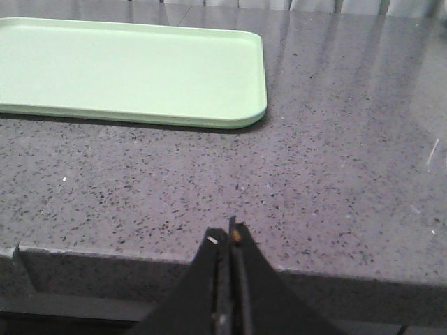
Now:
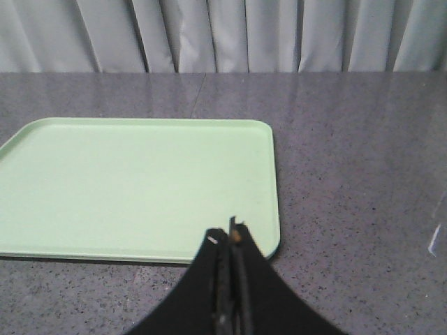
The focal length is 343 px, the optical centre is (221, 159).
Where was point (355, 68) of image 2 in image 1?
[347, 11]
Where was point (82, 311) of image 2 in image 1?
[33, 154]
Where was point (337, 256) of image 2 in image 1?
[328, 129]
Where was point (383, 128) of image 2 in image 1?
[377, 49]
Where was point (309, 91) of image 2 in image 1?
[300, 22]
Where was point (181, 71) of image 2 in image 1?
[166, 2]
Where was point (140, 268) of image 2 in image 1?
[107, 127]
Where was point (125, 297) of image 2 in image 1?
[86, 146]
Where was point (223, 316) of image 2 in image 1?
on the gripper
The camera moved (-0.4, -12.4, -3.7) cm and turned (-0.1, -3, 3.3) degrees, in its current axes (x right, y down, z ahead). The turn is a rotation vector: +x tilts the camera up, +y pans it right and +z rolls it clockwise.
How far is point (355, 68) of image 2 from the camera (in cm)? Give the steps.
In image 1: (347, 11)
Lens distortion: small
With the camera's turn undone = (347, 11) rotated by (0.1, 3, -3.3) degrees = (359, 0)
Disparity in y = 0 − 68 = -68 px
Pixels from centre = 0 − 159 = -159 px
Depth = (focal length × move down − pixels from centre × move ahead) / disparity = (343 × (-12.4) − (-159) × (-3.7)) / (-68) = (-4253.2 − 588.3) / (-68) = -4841.5 / (-68) = 71.2 cm
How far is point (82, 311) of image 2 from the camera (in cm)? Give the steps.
In image 1: (33, 154)
Lens distortion: small
With the camera's turn undone = (33, 154) rotated by (0.1, 3, -3.3) degrees = (56, 164)
Disparity in y = 164 − 311 = -147 px
Pixels from centre = 164 − 159 = 5 px
Depth = (focal length × move down − pixels from centre × move ahead) / disparity = (343 × (-12.4) − 5 × (-3.7)) / (-147) = (-4253.2 − (-18.5)) / (-147) = -4234.7 / (-147) = 28.8 cm
